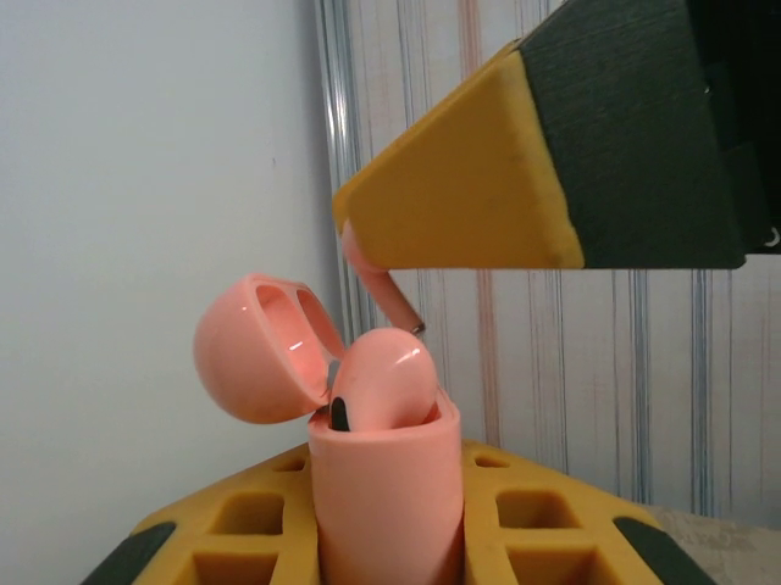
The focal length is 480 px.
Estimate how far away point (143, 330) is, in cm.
61.3
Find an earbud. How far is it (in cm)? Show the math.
Position in the image: (386, 384)
Opposite edges: (333, 382), (436, 375)
Size in pixels = √((436 - 333)² + (382 - 375)²) = 103 px
Actual size ≈ 1.5 cm
Distance from the camera = focal length × actual size / size in pixels = 480 × 1.5 / 103 = 7.0 cm
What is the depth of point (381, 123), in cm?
83.9
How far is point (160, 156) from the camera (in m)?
0.629
